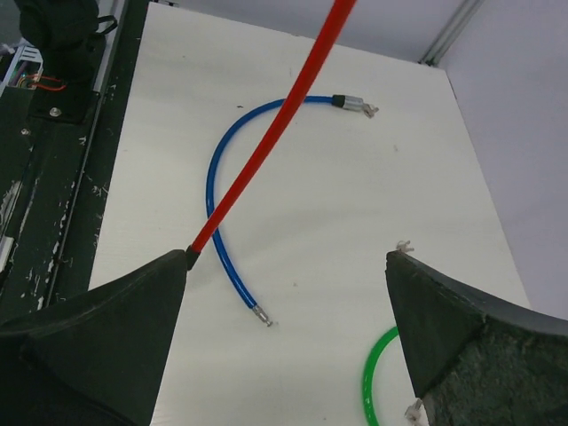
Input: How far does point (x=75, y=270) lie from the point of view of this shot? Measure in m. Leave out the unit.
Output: 0.436
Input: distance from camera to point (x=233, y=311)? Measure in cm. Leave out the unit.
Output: 45.8
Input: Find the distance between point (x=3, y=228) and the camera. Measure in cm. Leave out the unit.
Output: 42.2
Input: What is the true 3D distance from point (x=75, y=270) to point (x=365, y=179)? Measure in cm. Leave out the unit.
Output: 47.1
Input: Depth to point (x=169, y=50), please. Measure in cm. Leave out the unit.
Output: 63.9
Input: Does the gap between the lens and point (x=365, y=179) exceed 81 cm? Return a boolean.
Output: False
